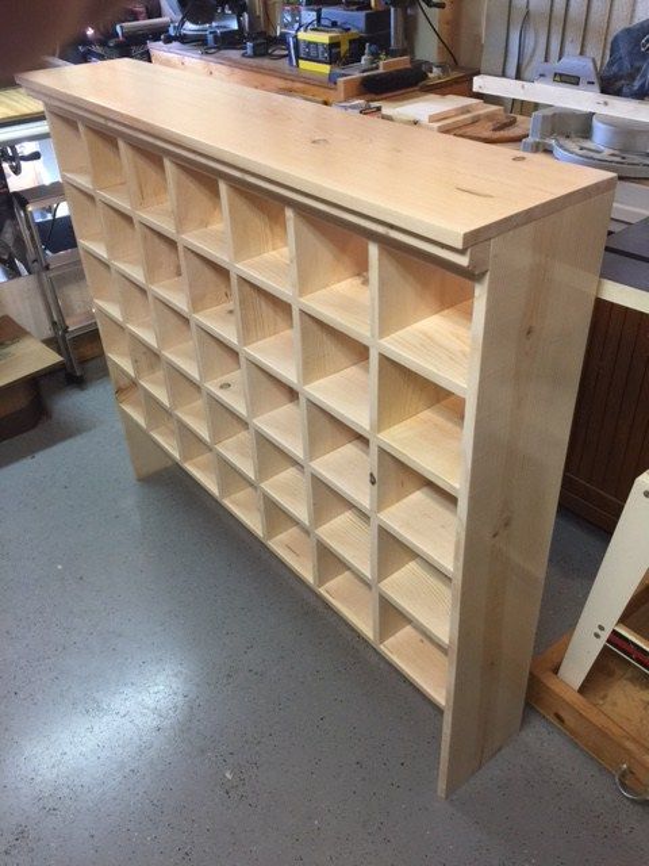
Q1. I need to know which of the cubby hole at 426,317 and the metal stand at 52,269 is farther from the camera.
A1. The metal stand.

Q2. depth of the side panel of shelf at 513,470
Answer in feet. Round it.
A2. Approx. 5 ft.

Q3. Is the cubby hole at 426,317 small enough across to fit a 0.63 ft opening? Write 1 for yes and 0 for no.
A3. 1

